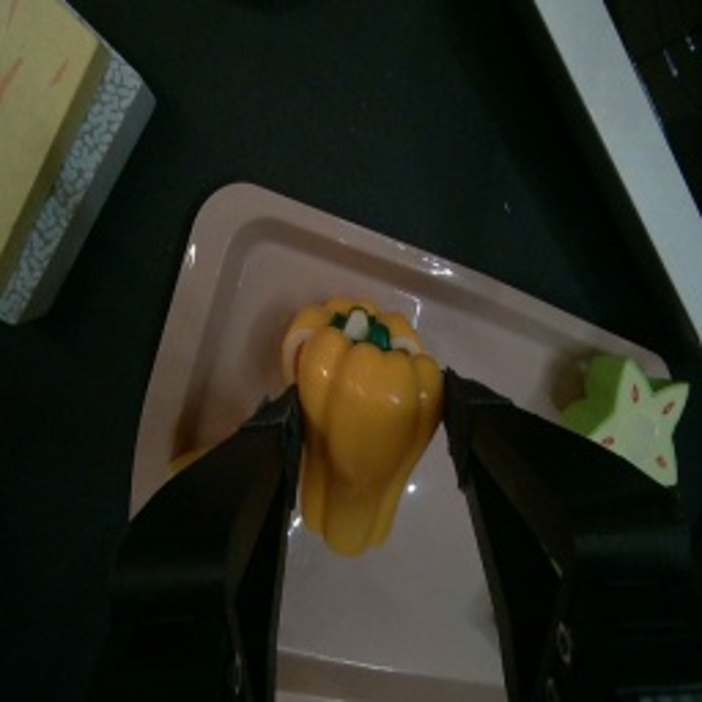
How far are the spot at pixel (100, 560) and the spot at pixel (494, 341) from each other, in cm? Return JSON.
Answer:
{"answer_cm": 17.2}
Need to know how much deeper the spot at pixel (494, 341) is than the spot at pixel (100, 560). (Unit: cm) Return JSON.
Answer:
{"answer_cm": 2.6}
Which is closest to the camera between the spot at pixel (552, 143) and the spot at pixel (695, 404)? Return JSON.
Answer:
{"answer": "spot at pixel (552, 143)"}
Between the spot at pixel (483, 656) and the spot at pixel (423, 143), which is nearer the lens? Return JSON.
Answer:
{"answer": "spot at pixel (423, 143)"}
What is the direct line distance between the spot at pixel (525, 204) and the spot at pixel (483, 656), in cm? Return JSON.
Answer:
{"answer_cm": 15.8}
Please report the distance between the lens and the spot at pixel (525, 204). (Unit: cm) Return JSON.
Answer:
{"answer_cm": 18.4}
